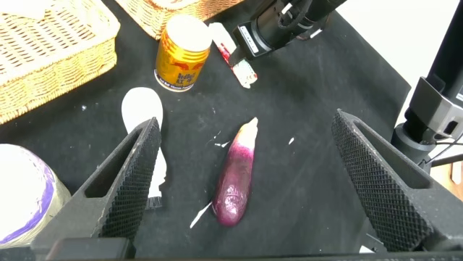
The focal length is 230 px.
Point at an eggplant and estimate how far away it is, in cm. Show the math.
Pixel: (237, 177)
Edges: (224, 167), (251, 174)
Size in pixels = √((251 - 224)² + (174 - 167)²) = 28 px
Actual size ≈ 3.5 cm
Depth = focal length × actual size / size in pixels = 230 × 3.5 / 28 = 28.8 cm
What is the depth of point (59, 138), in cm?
26.4
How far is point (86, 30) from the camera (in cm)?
32.2
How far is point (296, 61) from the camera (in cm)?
49.6
